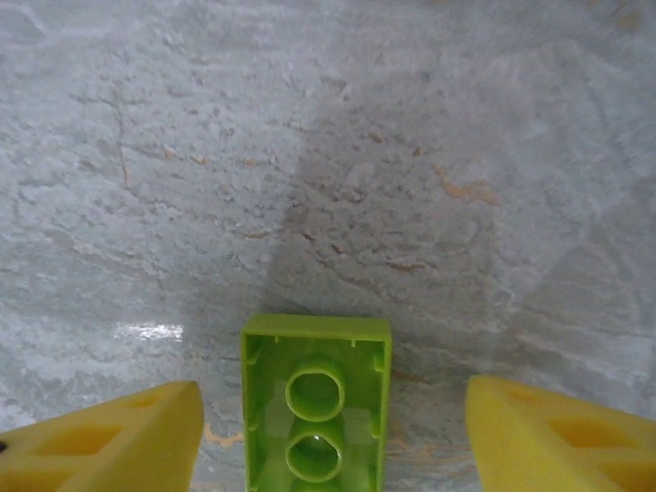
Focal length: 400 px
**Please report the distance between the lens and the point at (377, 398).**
93 mm

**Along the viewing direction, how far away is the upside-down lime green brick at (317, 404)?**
91 mm

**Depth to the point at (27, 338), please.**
104 mm

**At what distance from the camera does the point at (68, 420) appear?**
72 mm

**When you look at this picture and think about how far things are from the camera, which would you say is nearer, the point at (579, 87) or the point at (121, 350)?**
The point at (579, 87)

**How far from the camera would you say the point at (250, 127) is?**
88 mm

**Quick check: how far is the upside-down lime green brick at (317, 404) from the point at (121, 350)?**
53 mm

